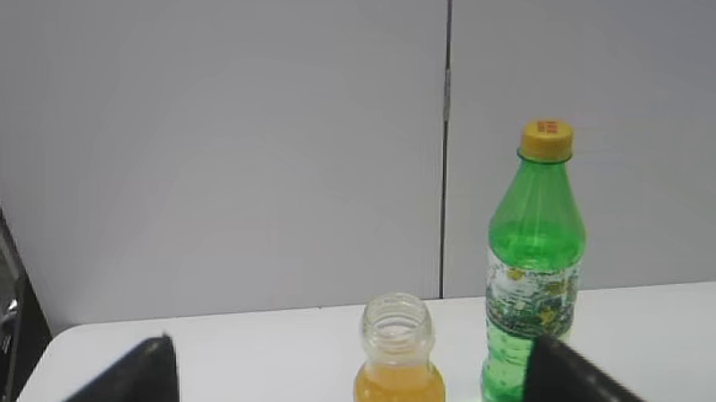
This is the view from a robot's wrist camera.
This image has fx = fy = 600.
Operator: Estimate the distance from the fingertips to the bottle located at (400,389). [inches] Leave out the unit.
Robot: 8.6
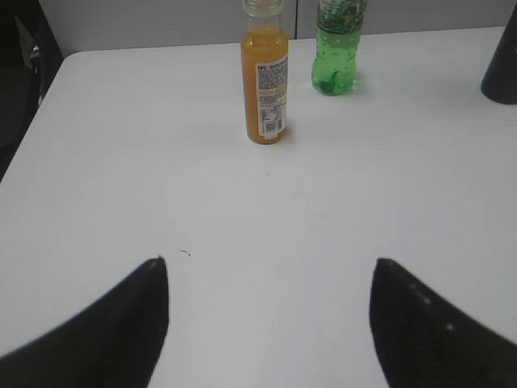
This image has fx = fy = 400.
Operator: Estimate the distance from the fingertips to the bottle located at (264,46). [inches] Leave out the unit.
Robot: 13.3
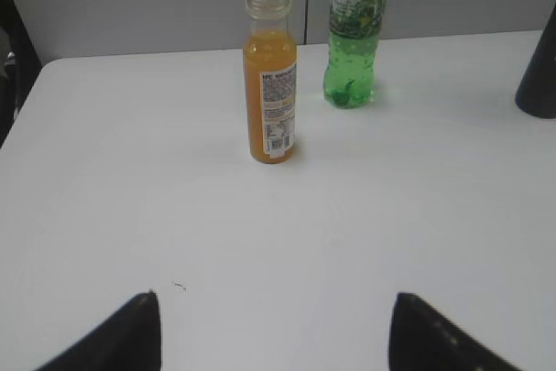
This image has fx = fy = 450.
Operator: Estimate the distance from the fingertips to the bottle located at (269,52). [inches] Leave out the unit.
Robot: 13.3
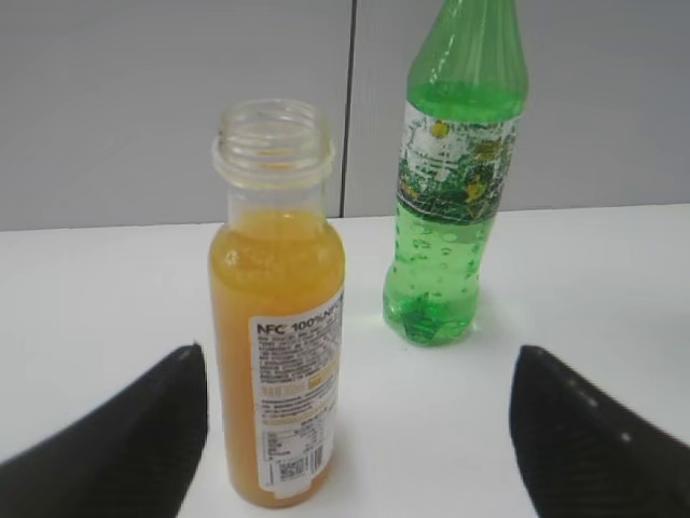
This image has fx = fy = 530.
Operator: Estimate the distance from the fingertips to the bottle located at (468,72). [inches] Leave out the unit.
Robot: 7.3
